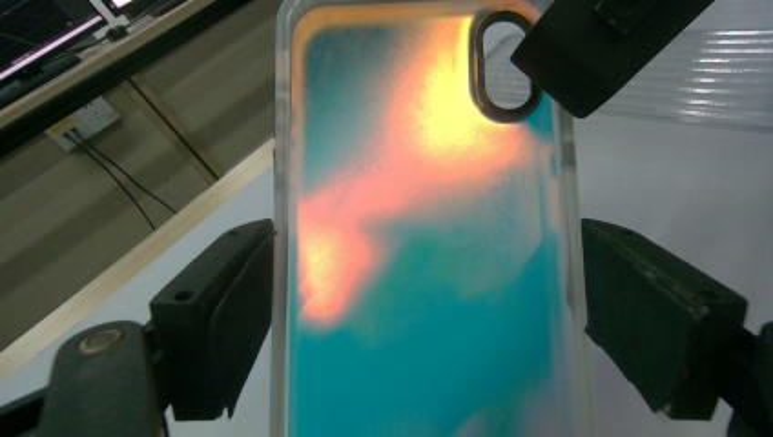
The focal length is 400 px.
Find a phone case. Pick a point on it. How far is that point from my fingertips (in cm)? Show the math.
Where the fingertips would meet: pixel (421, 245), depth ≈ 11.4 cm
Phone case: pixel (420, 328), depth ≈ 9.2 cm
Ahead = object depth − fingertip depth = 9.2 − 11.4 = -2.2 cm
Right of the fingertips ≈ -0.2 cm
Down from the fingertips ≈ 1.8 cm
Distance = √(ahead² + right² + down²) = √((-2.2)² + (-0.2)² + 1.8²) = 2.8 cm
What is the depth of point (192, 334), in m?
0.065
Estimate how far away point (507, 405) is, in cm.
9.1
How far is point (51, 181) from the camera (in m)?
1.095
